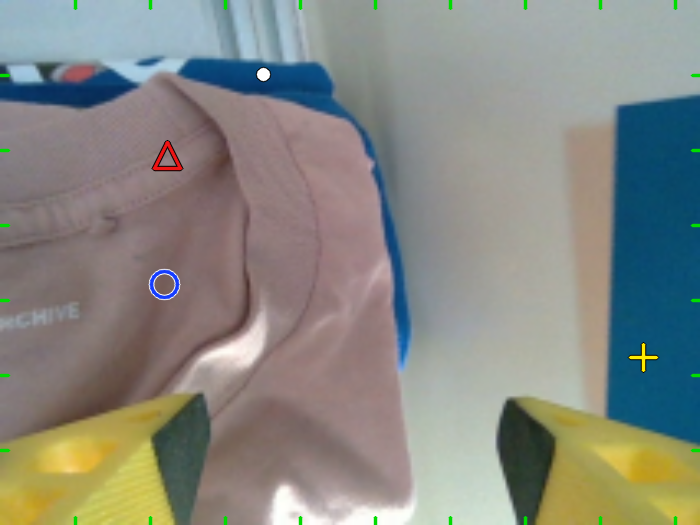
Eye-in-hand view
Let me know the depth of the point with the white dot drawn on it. 0.168m or so.
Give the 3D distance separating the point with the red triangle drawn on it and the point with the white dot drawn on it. approx 0.059m
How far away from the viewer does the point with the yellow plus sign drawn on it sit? Looks like 0.145m.
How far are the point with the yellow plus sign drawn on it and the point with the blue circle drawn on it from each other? Close to 0.161m.
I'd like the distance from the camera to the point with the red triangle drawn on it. Maybe 0.132m.
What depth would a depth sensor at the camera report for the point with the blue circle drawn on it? About 0.134m.
